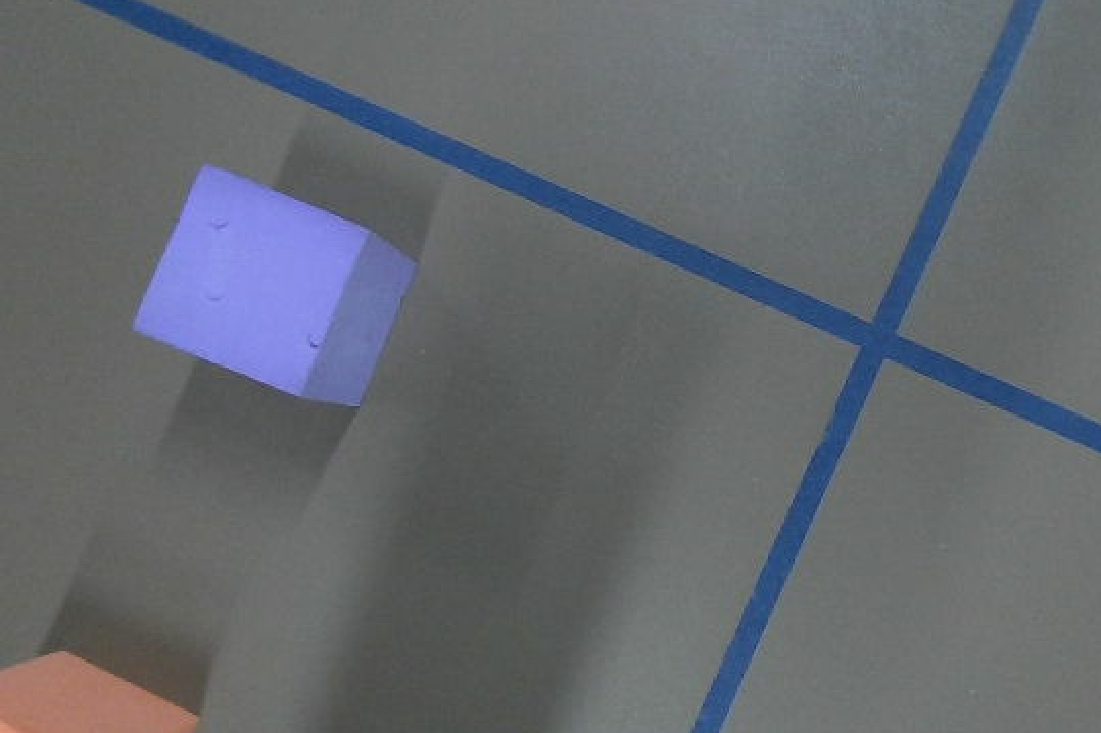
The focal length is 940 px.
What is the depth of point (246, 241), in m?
0.309
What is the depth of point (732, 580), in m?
0.358
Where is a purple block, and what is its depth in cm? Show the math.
Location: (274, 288)
Edges: (167, 245), (386, 335)
Size in pixels = √((386 - 167)² + (335 - 245)²) = 237 px
True size ≈ 7.9 cm
Depth = focal length · true size / size in pixels = 940 · 7.9 / 237 = 31.3 cm
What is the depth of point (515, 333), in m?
0.365
